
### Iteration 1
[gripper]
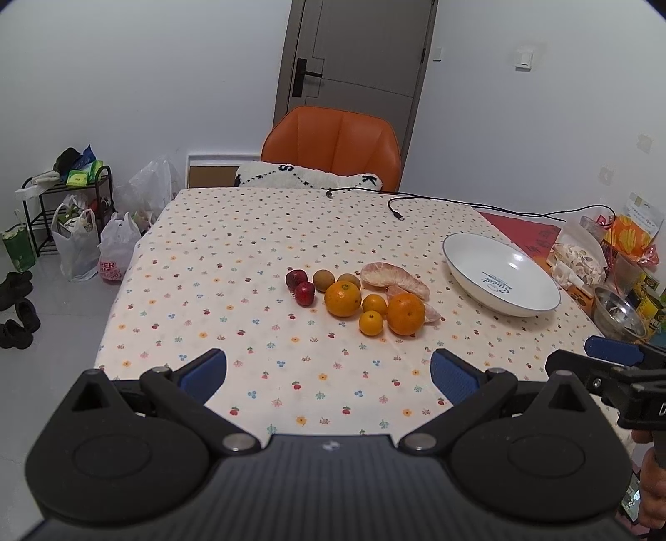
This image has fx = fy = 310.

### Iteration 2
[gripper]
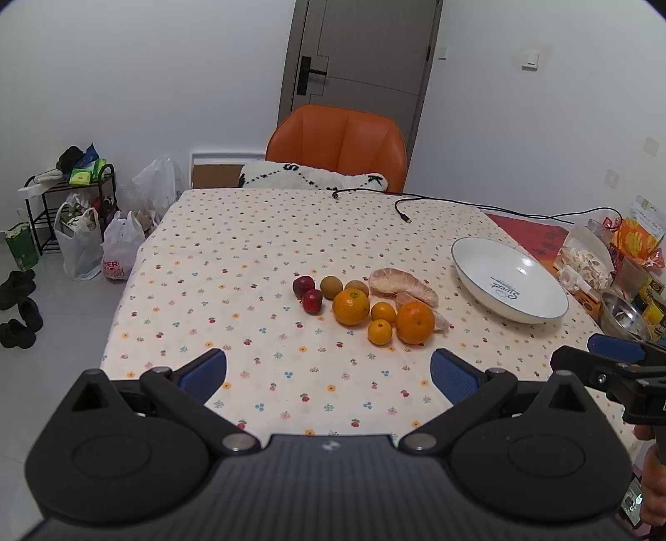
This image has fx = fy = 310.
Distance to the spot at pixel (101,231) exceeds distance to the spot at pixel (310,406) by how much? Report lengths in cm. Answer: 108
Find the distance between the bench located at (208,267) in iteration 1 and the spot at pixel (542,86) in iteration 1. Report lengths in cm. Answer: 131
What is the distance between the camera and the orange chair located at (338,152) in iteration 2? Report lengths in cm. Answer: 101
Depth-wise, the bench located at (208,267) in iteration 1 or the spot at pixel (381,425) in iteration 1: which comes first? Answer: spot at pixel (381,425) in iteration 1
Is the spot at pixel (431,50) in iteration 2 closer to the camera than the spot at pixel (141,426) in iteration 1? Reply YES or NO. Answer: NO.
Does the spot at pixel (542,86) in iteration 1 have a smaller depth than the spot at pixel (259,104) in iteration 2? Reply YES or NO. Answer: YES.
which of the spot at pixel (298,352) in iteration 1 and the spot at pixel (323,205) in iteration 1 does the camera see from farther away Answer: spot at pixel (323,205) in iteration 1
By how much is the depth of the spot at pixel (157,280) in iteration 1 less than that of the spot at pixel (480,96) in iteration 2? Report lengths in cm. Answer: 87
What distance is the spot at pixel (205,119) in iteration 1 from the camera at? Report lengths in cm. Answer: 145
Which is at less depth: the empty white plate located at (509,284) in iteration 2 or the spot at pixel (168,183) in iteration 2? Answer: empty white plate located at (509,284) in iteration 2
